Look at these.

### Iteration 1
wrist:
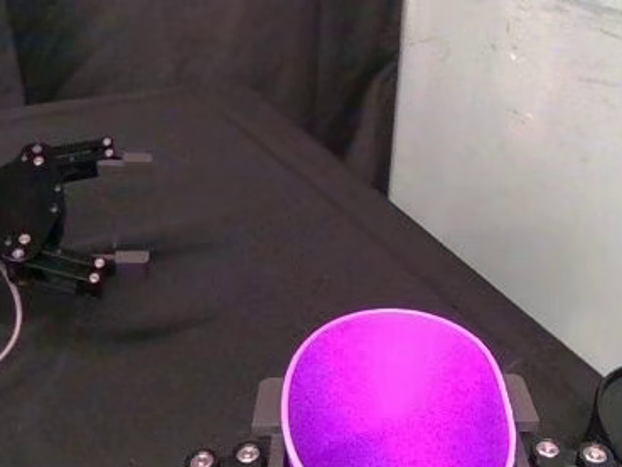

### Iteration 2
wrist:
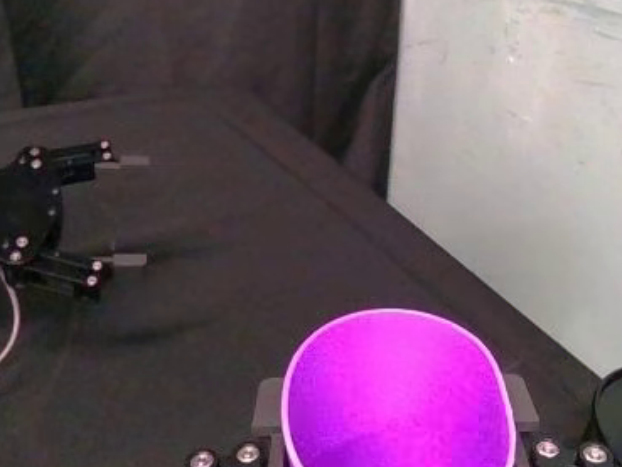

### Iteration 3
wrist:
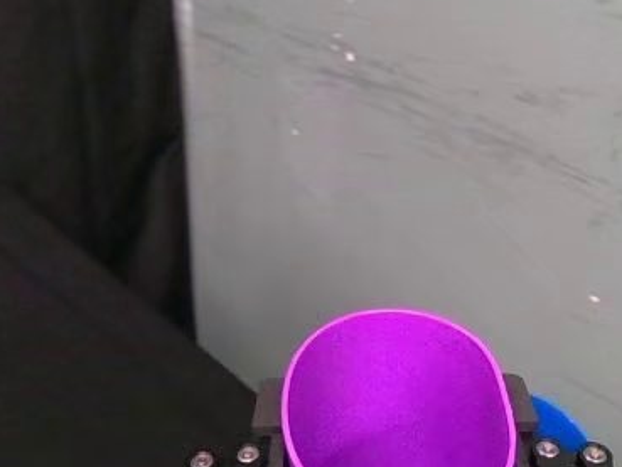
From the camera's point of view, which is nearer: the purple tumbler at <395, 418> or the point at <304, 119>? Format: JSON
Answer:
{"estimate": "purple tumbler at <395, 418>"}
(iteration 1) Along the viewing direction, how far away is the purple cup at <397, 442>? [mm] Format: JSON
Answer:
{"estimate_mm": 174}
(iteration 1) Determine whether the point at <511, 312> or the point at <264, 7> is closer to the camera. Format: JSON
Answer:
{"estimate": "point at <511, 312>"}
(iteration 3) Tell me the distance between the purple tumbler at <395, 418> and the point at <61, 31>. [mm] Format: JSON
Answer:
{"estimate_mm": 749}
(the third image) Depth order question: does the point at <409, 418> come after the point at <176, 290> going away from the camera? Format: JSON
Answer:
{"estimate": false}
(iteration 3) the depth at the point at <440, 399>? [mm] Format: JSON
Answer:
{"estimate_mm": 168}
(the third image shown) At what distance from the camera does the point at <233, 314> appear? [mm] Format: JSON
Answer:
{"estimate_mm": 1059}
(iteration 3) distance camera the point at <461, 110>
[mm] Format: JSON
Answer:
{"estimate_mm": 616}
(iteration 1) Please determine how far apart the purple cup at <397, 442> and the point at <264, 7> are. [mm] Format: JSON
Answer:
{"estimate_mm": 776}
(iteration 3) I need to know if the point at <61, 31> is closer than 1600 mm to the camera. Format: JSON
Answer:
{"estimate": true}
